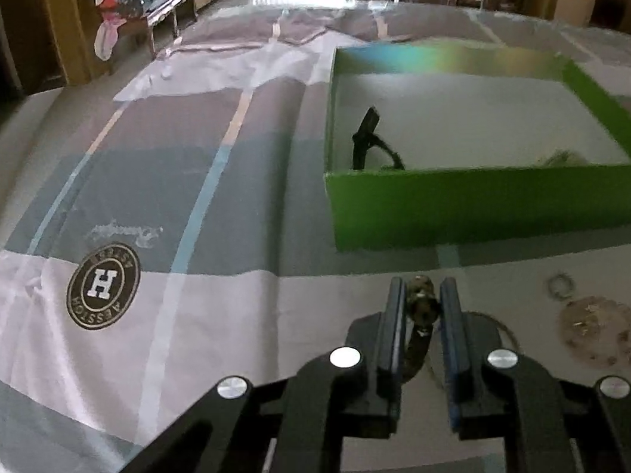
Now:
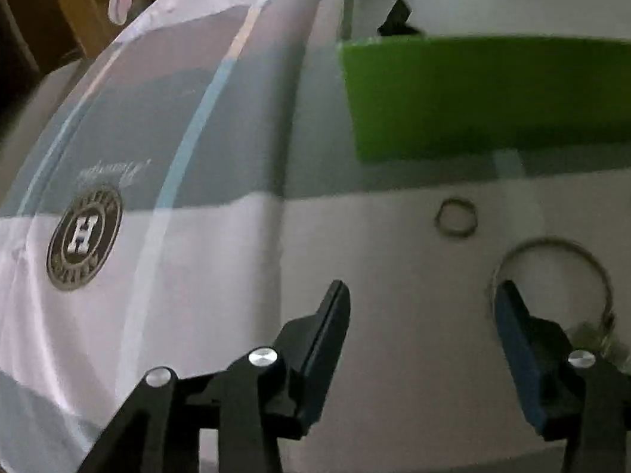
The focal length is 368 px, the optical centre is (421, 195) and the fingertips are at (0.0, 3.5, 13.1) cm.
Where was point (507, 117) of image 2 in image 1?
[450, 222]
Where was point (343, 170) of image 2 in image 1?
[324, 255]
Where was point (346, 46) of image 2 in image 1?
[331, 175]
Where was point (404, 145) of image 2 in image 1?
[371, 240]
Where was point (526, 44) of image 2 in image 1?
[469, 174]
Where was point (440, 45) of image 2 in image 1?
[402, 177]
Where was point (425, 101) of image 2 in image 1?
[387, 212]
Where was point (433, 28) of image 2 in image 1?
[397, 137]
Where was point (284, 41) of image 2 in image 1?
[274, 132]
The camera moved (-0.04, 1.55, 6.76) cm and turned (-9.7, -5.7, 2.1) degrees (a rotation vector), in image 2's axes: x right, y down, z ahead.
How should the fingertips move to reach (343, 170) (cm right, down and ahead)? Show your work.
In image 1: (324, 255)
Lens distortion: too large to triangulate
Depth ~ 19.8 cm
Right of the camera = (x - centre x) * depth / focal length = (343 - 421) * 19.8 / 368 = -4.2 cm
Down from the camera = (y - centre y) * depth / focal length = (170 - 195) * 19.8 / 368 = -1.3 cm
Offset = (right, down, depth) - fingertips = (-4.2, -1.3, 19.8) - (0.0, 3.5, 13.1) = (-4.2, -4.8, 6.7) cm
Between the fingers? no
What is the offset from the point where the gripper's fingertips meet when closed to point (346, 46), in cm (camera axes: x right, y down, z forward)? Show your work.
In image 1: (331, 175)
Lens distortion: too large to triangulate
Depth ~ 14.0 cm
Right of the camera ~ -3.1 cm
Down from the camera ~ -6.1 cm
Offset = (right, down, depth) - fingertips = (-3.1, -6.1, 14.0) - (0.0, 3.5, 13.1) = (-3.1, -9.6, 0.9) cm
Between the fingers? no
